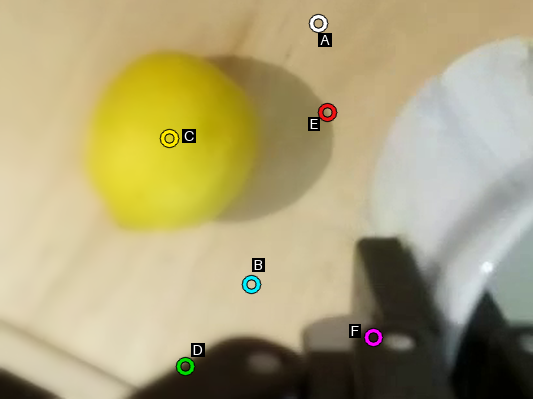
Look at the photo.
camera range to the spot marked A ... 16.6 inches.
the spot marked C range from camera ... 14.4 inches.
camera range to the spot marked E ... 16.9 inches.
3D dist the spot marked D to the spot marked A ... 12.6 inches.
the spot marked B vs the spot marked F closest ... The spot marked F.
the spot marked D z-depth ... 4.7 inches.
